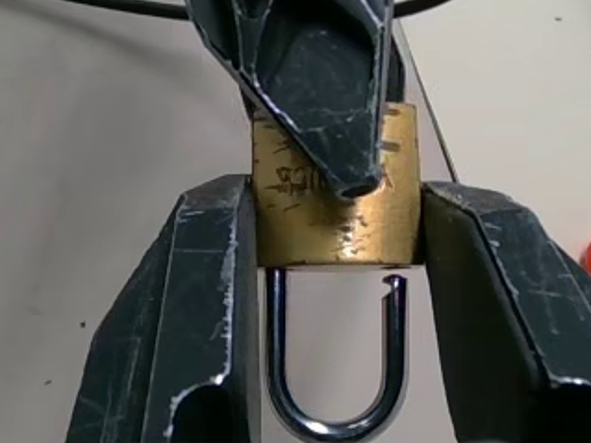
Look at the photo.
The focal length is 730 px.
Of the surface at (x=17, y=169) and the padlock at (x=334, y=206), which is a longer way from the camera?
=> The surface at (x=17, y=169).
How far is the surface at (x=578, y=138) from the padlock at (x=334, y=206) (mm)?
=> ~317 millimetres.
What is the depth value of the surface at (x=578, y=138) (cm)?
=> ~38.0 centimetres.
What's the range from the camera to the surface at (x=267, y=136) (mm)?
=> ~107 millimetres.
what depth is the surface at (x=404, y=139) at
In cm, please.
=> ~10.8 centimetres.
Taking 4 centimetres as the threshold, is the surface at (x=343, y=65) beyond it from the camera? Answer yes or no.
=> Yes.
